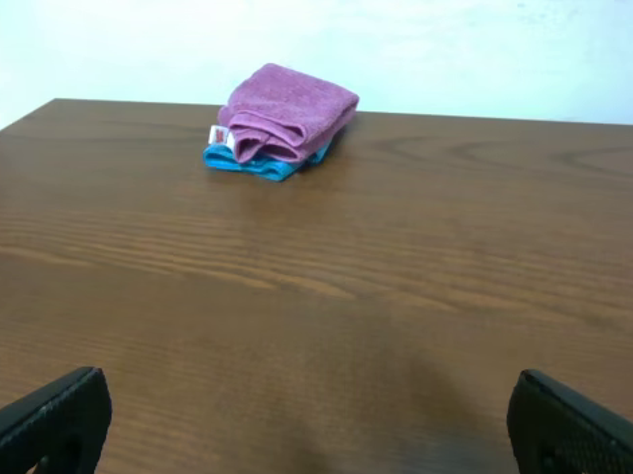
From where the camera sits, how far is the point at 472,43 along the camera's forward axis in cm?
55.5

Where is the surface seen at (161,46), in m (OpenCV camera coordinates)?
(-0.226, -0.278, 0.628)

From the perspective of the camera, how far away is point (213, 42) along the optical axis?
612 mm

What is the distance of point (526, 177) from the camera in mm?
459

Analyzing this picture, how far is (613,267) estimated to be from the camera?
34.9cm

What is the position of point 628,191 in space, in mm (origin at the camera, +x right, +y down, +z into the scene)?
(306, -45, 433)

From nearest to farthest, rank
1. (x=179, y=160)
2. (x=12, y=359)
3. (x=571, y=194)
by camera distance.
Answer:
(x=12, y=359) → (x=571, y=194) → (x=179, y=160)

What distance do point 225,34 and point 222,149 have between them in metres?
0.23

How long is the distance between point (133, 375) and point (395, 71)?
1.633 ft

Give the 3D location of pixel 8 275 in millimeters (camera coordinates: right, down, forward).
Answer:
(-260, 33, 358)

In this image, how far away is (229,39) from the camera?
0.61 m

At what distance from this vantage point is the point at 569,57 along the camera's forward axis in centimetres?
54.4

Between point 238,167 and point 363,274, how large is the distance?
204 millimetres

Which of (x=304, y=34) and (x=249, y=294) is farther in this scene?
(x=304, y=34)

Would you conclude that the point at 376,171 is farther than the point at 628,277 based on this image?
Yes

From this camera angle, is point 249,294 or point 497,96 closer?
point 249,294

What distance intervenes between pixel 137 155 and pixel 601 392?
0.51 metres

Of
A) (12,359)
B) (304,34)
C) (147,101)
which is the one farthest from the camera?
(147,101)

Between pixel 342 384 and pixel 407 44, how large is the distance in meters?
0.46

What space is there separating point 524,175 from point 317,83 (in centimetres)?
24.9

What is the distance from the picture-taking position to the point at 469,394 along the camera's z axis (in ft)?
0.87

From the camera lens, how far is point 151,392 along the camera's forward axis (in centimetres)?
26.9

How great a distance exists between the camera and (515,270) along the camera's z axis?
1.145ft
